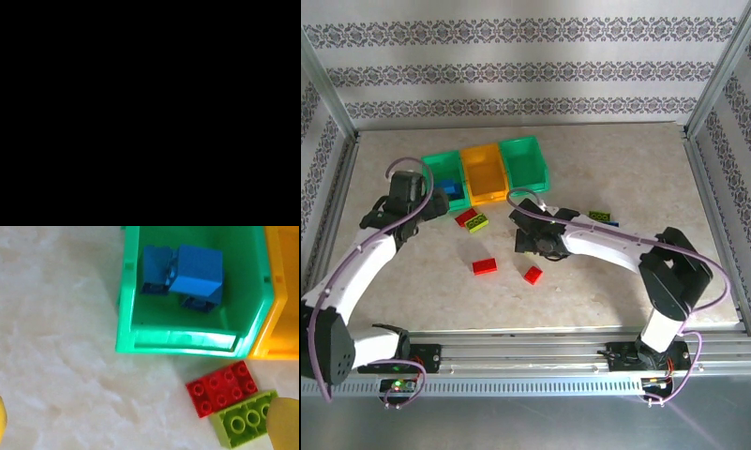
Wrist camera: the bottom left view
Query: left shift needed to align gripper with the red brick at (222, 386)? (Y/N)
Result: N
Query: Along the gripper's pointing direction, would the red brick at (222, 386) lie beyond a 0.05 m advance? (Y/N)
Result: Y
